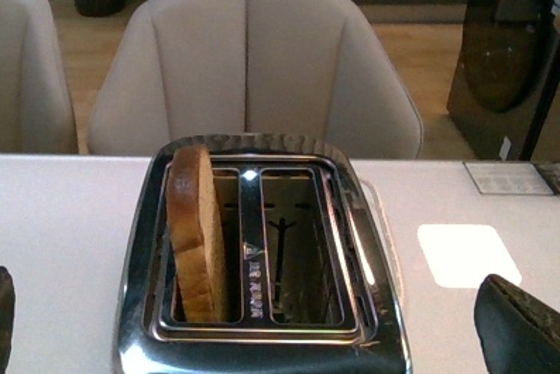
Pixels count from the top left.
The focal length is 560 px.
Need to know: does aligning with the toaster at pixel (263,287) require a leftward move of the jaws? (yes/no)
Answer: No
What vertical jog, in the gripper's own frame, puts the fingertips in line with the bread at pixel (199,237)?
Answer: 0.121 meters down
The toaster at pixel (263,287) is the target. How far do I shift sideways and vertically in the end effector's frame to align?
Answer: 0.028 meters right / 0.145 meters down
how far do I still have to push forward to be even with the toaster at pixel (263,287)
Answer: 0.159 meters
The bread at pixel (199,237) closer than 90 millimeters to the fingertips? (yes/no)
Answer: No
